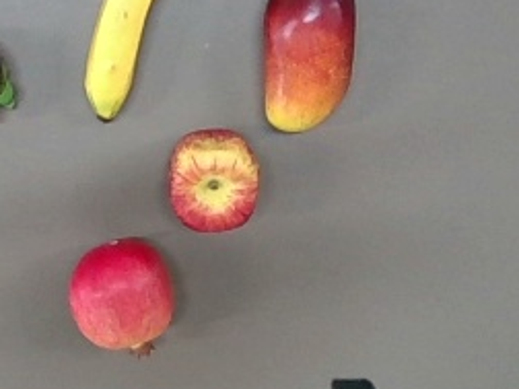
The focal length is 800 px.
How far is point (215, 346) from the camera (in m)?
0.630
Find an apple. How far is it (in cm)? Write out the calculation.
Pixel: (213, 182)
Edges: (214, 130), (214, 231)
Span in pixels = 231 − 130 = 101 px
Actual span ≈ 7.0 cm
Depth = focal length × actual span ÷ span in pixels = 800 × 7.0 ÷ 101 = 55.4 cm
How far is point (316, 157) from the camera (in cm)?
60.7
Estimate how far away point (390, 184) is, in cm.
60.8
